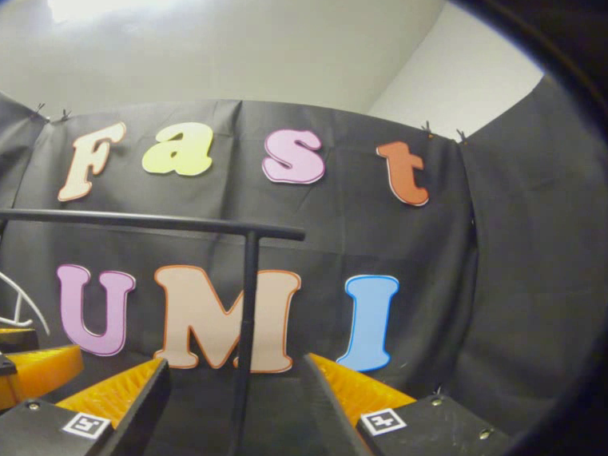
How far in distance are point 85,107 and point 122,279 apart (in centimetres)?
122.2

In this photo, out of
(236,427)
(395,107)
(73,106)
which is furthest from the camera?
(395,107)

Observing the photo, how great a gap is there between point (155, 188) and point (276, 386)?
0.72 meters

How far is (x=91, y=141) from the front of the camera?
0.69 metres

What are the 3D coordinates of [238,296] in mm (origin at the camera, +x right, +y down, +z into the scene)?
(-153, 188, 577)

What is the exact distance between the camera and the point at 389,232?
76.3 centimetres

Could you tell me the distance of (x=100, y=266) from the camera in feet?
1.76

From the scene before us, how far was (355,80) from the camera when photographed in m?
1.67

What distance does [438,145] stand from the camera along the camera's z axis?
96.4cm

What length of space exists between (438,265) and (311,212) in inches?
18.61

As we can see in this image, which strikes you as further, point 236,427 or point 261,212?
point 261,212

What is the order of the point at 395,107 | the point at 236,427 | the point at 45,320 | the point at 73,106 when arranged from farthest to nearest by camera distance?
1. the point at 395,107
2. the point at 73,106
3. the point at 45,320
4. the point at 236,427

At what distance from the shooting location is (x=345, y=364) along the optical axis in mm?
593

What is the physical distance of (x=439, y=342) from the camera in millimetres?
687

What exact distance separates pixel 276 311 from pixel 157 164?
0.63 meters

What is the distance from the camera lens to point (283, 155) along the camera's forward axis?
798 mm

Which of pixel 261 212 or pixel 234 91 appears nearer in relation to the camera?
pixel 261 212

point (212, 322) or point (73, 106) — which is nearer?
point (212, 322)

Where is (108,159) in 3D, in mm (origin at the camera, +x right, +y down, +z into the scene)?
(-658, -306, 675)

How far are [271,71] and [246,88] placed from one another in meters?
0.25

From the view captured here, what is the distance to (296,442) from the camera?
48.2cm

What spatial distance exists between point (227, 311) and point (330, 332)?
27.5 centimetres

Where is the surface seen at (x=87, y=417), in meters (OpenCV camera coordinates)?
(-0.071, 0.077, 0.040)
